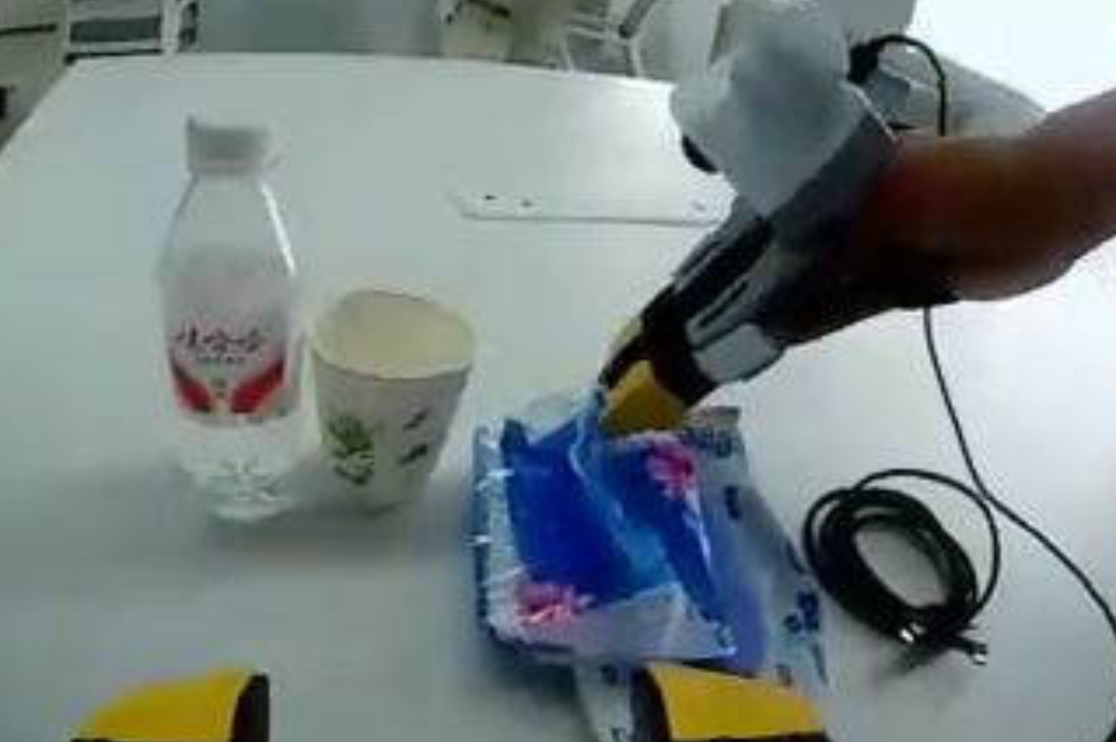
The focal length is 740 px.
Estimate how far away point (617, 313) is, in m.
0.517
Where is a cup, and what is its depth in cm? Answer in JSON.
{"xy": [390, 390], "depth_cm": 29.2}
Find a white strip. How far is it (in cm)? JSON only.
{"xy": [589, 211], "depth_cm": 66.5}
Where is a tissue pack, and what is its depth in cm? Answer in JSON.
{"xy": [613, 537], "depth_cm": 29.5}
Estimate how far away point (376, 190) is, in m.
0.644
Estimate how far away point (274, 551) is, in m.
0.306
